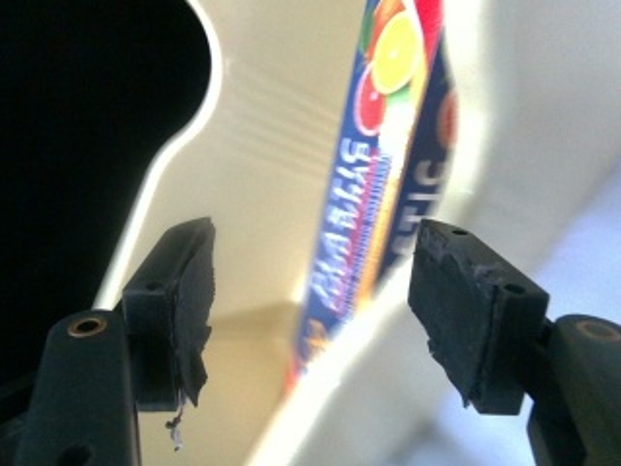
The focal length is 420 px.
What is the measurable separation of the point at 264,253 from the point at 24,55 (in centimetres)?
55.5

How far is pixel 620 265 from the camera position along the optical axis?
0.214 metres

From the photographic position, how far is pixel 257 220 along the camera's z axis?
297 millimetres

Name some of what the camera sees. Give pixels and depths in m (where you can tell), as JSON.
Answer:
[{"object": "tub wall", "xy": [268, 146], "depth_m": 0.270}, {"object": "box", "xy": [385, 146]}]

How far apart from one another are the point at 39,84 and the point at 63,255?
0.256 m

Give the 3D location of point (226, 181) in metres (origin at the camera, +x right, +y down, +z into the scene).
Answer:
(-0.056, -0.034, 0.274)

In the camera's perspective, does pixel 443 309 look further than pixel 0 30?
No

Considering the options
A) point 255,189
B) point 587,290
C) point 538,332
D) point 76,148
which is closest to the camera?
point 538,332

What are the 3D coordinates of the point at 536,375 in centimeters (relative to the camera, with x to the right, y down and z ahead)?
(3.7, 2.3, 7.3)

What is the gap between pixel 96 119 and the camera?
0.536m

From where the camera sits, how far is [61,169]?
583 millimetres

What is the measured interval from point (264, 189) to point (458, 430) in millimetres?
190

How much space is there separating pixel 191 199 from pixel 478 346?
0.744ft

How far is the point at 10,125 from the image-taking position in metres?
0.623

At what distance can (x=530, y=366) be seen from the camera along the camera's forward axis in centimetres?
7.4

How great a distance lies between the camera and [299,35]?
24.1 centimetres

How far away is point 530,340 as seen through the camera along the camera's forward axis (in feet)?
0.246

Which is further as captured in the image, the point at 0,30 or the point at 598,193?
the point at 0,30
